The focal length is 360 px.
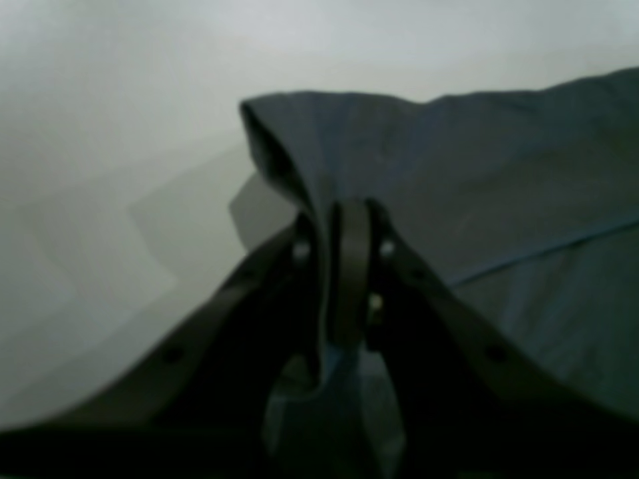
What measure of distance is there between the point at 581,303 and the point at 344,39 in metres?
0.15

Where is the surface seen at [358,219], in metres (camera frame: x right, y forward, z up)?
(0.010, 0.094, 0.005)

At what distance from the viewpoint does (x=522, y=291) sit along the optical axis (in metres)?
0.15

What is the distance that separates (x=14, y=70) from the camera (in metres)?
0.12

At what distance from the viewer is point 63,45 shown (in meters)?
0.12

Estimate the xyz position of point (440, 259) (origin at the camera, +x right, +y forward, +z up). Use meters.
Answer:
(0.048, 0.141, -0.008)

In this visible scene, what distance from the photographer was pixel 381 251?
0.300ft

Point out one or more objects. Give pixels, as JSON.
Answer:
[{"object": "T-shirt", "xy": [570, 166]}]

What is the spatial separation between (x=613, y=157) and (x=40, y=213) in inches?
9.37

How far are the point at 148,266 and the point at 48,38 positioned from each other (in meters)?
0.08

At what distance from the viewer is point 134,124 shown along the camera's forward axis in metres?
0.13

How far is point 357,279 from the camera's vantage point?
91 mm

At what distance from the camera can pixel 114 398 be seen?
5.6cm

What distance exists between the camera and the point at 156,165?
12.8 centimetres

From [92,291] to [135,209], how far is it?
3.3 centimetres
